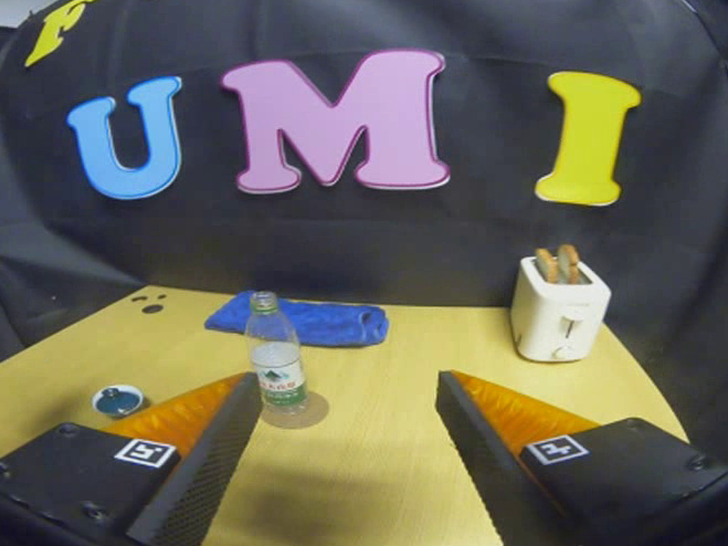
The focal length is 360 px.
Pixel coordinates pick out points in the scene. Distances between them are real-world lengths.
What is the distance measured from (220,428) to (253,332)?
29.4cm

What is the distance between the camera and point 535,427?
0.09 meters

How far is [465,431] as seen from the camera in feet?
0.36

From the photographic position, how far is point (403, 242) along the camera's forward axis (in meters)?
0.66

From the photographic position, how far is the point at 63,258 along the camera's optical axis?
27.66 inches

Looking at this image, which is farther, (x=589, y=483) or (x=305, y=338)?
(x=305, y=338)

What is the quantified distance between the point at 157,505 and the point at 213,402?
0.06 metres

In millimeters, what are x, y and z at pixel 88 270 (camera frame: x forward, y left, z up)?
(750, 712, 13)

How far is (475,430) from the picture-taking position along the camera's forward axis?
0.10m

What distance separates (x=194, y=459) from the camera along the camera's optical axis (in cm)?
7.4

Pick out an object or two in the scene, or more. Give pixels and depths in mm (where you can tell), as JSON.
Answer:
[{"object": "table", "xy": [389, 497]}, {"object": "bottle", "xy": [277, 366], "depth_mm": 384}]

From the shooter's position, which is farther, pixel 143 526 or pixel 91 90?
pixel 91 90

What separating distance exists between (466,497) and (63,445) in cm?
36.3

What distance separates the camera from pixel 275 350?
37.9cm

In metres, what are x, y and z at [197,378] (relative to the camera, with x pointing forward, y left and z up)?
(0.506, 0.259, -0.188)

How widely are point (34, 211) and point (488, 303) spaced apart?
42.99 inches

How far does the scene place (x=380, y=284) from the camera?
0.71 m

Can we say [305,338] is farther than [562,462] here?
Yes
